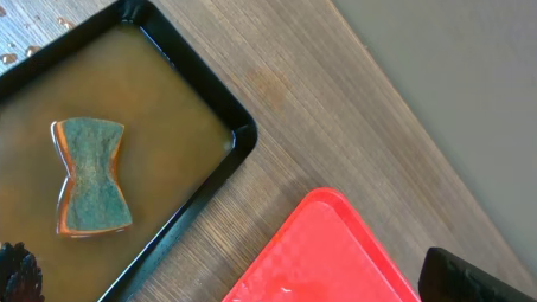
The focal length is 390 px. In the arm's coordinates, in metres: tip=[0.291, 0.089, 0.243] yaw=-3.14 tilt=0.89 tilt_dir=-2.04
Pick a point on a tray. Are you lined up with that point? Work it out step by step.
Tray: pixel (132, 10)
Spot straight below the gripper: (72, 257)
Error right in the picture: about 0.023 m
Error up in the picture: about 0.227 m
Picture right, in the arm's axes = (cos(yaw), sin(yaw)) = (cos(-3.14), sin(-3.14)) = (-1.000, -0.002)
Picture up, in the arm's axes = (-sin(yaw), cos(yaw)) = (0.002, -1.000)
Move = error right * picture right + error up * picture up = 0.023 * (-1.000, -0.002) + 0.227 * (0.002, -1.000) = (-0.023, -0.227) m
Target = tip + move = (0.291, 0.089) + (-0.023, -0.227) = (0.268, -0.138) m
Length of the move = sqrt((-0.023)^2 + (-0.227)^2) = 0.228 m
Lined up (within 0.02 m)? 0.228 >= 0.02, so no
